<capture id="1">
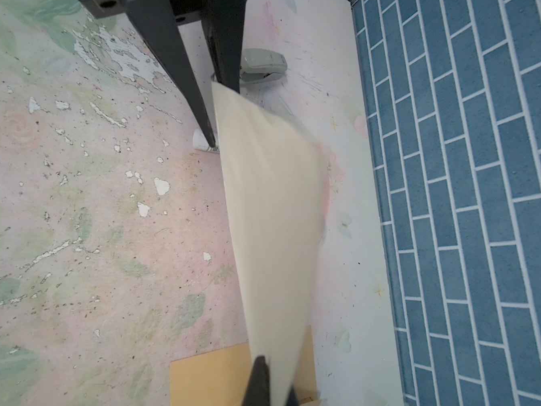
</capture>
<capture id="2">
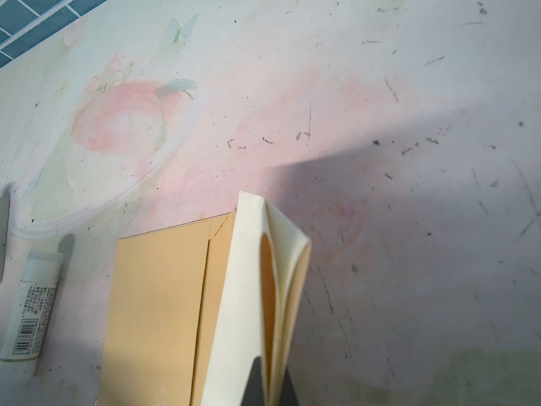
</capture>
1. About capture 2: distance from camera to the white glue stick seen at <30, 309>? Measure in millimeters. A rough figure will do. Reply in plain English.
The range from the camera to the white glue stick seen at <30, 309> is 215 millimeters.
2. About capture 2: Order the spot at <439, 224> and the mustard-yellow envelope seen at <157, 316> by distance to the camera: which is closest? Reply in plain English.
Out of the spot at <439, 224> and the mustard-yellow envelope seen at <157, 316>, closest to the camera is the spot at <439, 224>.
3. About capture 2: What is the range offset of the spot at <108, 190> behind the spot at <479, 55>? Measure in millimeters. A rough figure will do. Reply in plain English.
Measured from the camera, the spot at <108, 190> sits behind the spot at <479, 55> by 103 millimeters.
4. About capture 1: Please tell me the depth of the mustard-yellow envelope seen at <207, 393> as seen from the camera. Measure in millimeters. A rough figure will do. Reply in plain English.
Relative to the camera, the mustard-yellow envelope seen at <207, 393> sits at a depth of 319 millimeters.
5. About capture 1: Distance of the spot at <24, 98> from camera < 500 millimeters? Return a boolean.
True
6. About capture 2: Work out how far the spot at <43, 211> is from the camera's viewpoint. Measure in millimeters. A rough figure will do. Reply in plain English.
In camera coordinates, the spot at <43, 211> has a depth of 288 millimeters.
